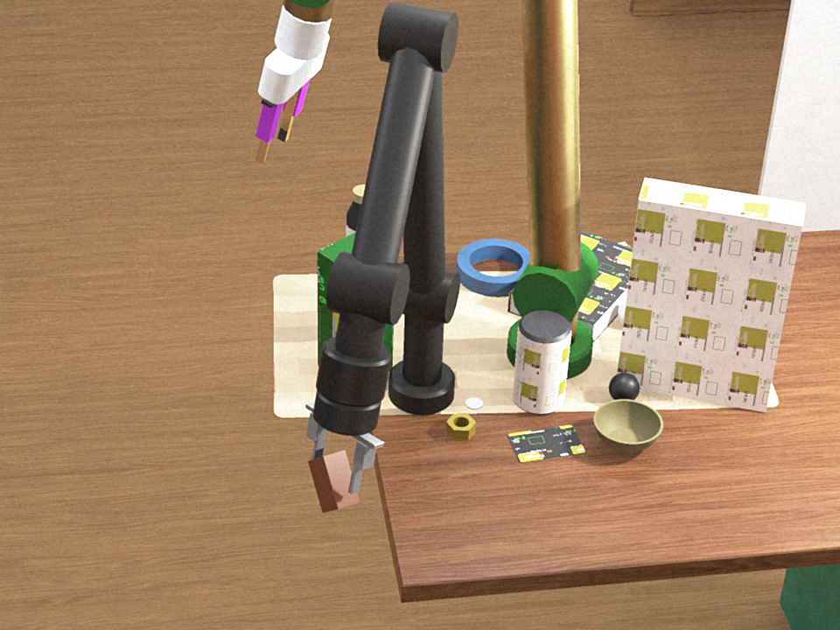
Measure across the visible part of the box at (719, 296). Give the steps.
Actual size ≈ 19.4 cm
Edges: (628, 281), (785, 308)
Apparent size = √((785 - 628)² + (308 - 281)²) = 159 px
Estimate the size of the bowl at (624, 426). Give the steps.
Actual size ≈ 8.5 cm
Edges: (594, 426), (662, 426)
Apparent size = 662 - 594 = 68 px
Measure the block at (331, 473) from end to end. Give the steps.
Actual size ≈ 5.9 cm
Edges: (326, 455), (341, 507)
Apparent size = √((341 - 326)² + (507 - 455)²) = 54 px
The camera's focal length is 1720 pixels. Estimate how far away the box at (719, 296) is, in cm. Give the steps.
Distance = focal length × actual size / apparent size = 1720 × 19.4 / 159 = 209.9 cm
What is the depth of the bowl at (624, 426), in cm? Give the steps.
Distance = focal length × actual size / apparent size = 1720 × 8.5 / 68 = 215.0 cm
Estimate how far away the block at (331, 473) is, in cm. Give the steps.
Distance = focal length × actual size / apparent size = 1720 × 5.9 / 54 = 187.9 cm
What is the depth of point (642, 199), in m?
2.073
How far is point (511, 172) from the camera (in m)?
4.191
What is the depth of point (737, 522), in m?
2.043
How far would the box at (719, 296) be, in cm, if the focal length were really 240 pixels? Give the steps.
Distance = focal length × actual size / apparent size = 240 × 19.4 / 159 = 29.3 cm
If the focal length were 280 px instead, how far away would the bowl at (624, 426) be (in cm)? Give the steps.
Distance = focal length × actual size / apparent size = 280 × 8.5 / 68 = 35.0 cm
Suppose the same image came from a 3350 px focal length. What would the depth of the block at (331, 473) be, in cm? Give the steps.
Distance = focal length × actual size / apparent size = 3350 × 5.9 / 54 = 366.0 cm
